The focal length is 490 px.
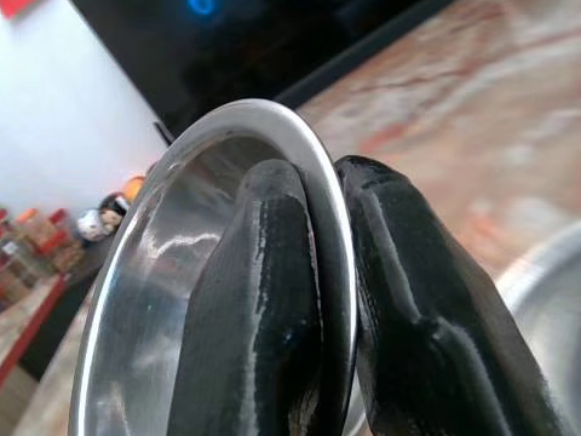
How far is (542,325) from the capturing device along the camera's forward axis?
173mm

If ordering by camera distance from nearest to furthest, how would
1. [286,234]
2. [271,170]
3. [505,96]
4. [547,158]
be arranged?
[286,234], [271,170], [547,158], [505,96]

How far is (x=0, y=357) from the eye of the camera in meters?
0.682

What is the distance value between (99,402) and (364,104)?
53.6 centimetres

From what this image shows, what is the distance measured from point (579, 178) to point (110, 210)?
163.9 cm

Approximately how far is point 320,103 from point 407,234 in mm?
727

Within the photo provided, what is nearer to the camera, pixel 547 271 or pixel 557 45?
pixel 547 271

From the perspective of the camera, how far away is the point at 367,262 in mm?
69

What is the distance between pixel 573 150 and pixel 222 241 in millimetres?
294

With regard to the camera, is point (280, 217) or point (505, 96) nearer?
point (280, 217)

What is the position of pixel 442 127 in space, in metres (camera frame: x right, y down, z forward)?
(0.132, -0.079, 0.431)

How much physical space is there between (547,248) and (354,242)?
0.148 meters

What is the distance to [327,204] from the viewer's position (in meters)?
0.080

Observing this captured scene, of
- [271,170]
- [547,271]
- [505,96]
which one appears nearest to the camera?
[271,170]

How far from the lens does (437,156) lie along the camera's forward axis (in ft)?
1.291

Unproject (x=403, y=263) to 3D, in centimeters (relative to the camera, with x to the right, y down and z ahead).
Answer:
(1.5, 0.6, 6.5)

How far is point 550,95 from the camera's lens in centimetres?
37.4

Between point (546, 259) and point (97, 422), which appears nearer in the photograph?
point (97, 422)

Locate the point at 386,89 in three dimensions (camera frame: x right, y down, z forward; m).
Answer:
(0.122, -0.164, 0.625)

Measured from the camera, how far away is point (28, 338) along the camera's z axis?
760 millimetres

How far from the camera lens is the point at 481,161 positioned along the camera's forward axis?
351mm

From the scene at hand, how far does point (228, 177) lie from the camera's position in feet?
0.501

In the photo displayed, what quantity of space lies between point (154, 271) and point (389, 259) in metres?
0.122
